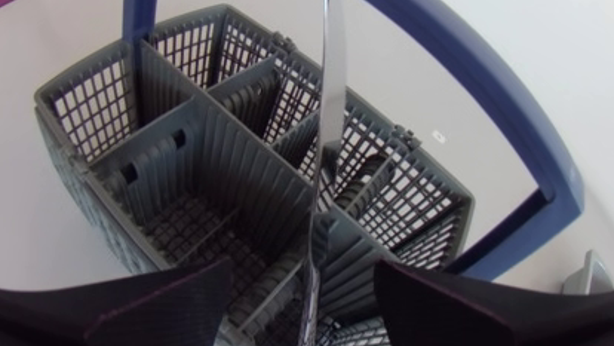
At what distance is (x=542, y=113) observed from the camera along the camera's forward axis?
0.255ft

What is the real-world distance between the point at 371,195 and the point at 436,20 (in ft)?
0.431

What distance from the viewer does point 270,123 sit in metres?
0.248

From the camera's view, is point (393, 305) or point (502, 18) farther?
point (502, 18)

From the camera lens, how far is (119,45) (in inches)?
6.97

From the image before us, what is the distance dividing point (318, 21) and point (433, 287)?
1.548 feet

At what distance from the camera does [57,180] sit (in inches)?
8.85

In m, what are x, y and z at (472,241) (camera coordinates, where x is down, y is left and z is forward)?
(0.073, -0.179, 0.330)

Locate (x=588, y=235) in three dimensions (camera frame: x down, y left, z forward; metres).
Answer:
(0.106, -0.490, 0.429)

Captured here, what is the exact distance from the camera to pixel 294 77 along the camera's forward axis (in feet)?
0.730

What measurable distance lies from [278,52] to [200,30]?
5.9 centimetres

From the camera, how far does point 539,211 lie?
0.085 meters

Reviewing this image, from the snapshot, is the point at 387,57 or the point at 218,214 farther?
the point at 387,57

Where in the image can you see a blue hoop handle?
(441, 31)

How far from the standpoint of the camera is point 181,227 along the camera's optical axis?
0.229 m

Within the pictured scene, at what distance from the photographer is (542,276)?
338 millimetres

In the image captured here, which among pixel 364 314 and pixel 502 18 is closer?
pixel 364 314

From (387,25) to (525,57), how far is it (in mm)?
265
